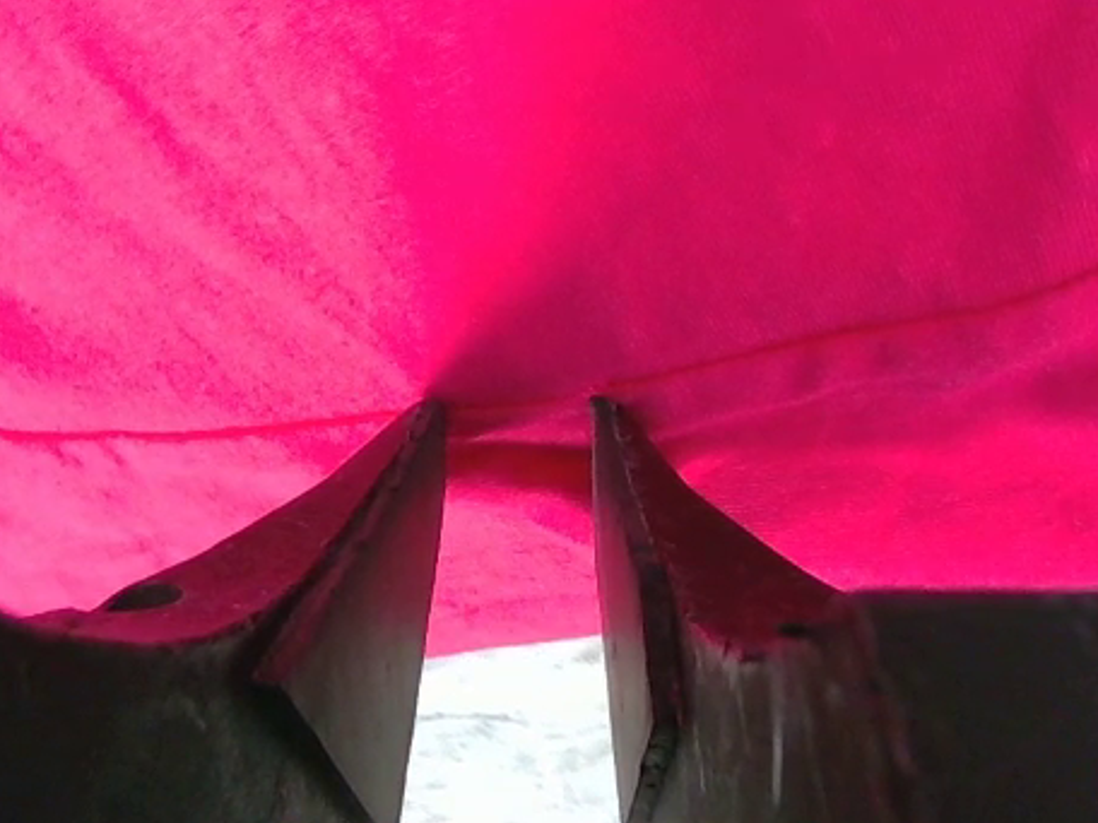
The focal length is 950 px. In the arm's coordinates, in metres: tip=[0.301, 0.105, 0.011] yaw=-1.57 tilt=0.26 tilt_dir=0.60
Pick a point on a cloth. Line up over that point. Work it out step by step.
Cloth: pixel (817, 99)
Where the gripper would land: (518, 424)
Offset right in the picture ≈ 0.038 m
Offset up in the picture ≈ 0.055 m
Picture right, in the arm's axes = (cos(yaw), sin(yaw)) = (cos(-1.57), sin(-1.57)) = (0.001, -1.000)
Picture up, in the arm's axes = (-sin(yaw), cos(yaw)) = (1.000, 0.001)
Move = offset right × picture right + offset up × picture up = 0.038 × (0.001, -1.000) + 0.055 × (1.000, 0.001) = (0.055, -0.038) m
New position = tip + move = (0.301, 0.105) + (0.055, -0.038) = (0.356, 0.067) m
Length of the move = √(0.055² + (-0.038)²) = 0.067 m
Lined up already (within 0.02 m)? 0.067 ≥ 0.02, so no
